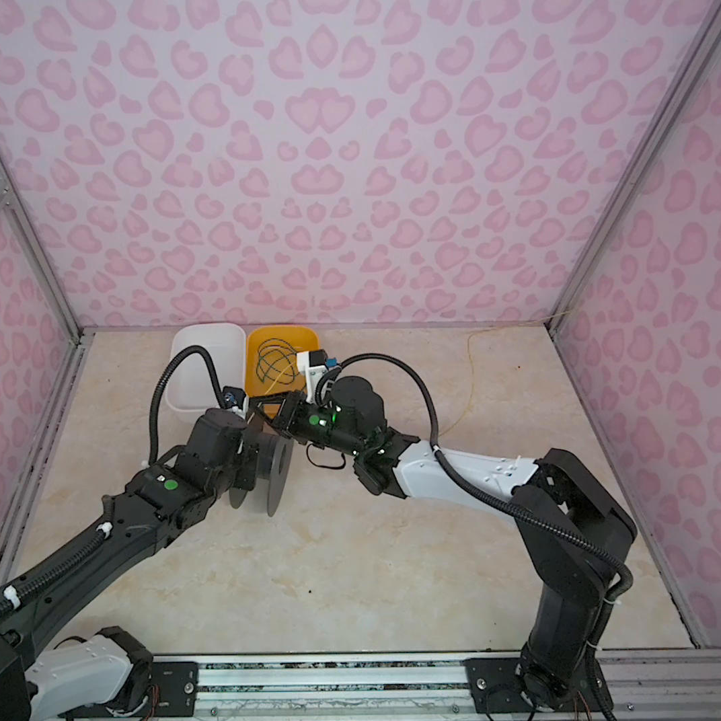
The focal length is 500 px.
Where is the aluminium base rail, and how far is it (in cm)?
(696, 697), 74.4 cm
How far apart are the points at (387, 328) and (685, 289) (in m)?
0.577
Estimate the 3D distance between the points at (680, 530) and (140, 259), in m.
1.170
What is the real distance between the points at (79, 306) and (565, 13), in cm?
110.3
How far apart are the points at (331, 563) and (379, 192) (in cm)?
71.1
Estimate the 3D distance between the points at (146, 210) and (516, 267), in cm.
82.3
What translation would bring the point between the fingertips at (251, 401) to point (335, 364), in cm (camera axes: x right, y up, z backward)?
13.5, 5.9, 2.7
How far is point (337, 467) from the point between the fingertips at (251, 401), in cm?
17.6
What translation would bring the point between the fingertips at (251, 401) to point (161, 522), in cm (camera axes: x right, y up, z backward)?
-7.6, -11.3, 28.0
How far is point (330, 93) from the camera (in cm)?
87.1
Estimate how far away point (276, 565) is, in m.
0.873
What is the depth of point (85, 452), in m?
1.024
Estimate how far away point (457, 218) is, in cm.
104.6
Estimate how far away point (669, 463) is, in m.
0.917
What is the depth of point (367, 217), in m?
1.041
